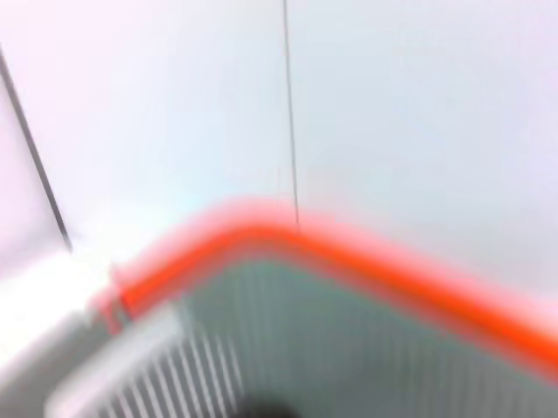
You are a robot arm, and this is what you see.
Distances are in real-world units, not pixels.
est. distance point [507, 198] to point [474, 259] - 4.4 centimeters.
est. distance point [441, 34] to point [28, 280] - 53.4 centimeters.
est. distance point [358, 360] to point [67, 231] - 45.8 centimeters.
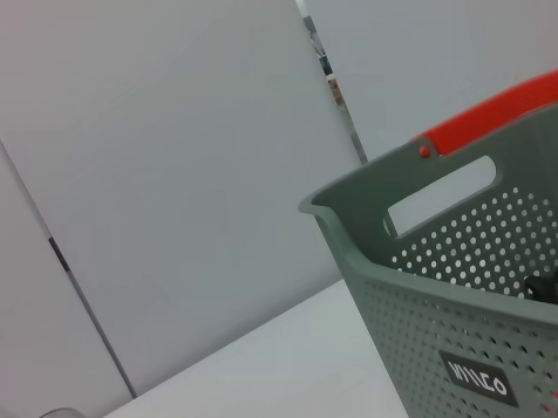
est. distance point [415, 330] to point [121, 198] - 52.8 centimeters.
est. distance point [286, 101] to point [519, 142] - 39.4 centimeters.
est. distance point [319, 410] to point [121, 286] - 34.0 centimeters.
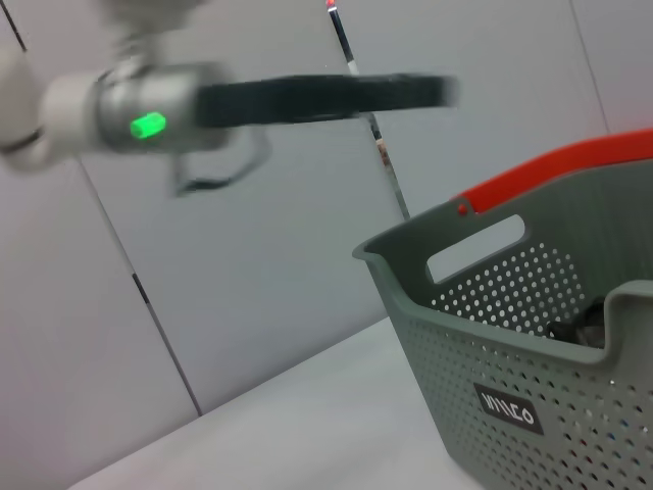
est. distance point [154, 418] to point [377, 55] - 58.6 centimeters.
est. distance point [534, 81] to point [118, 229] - 53.9 centimeters.
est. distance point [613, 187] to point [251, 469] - 44.0 centimeters.
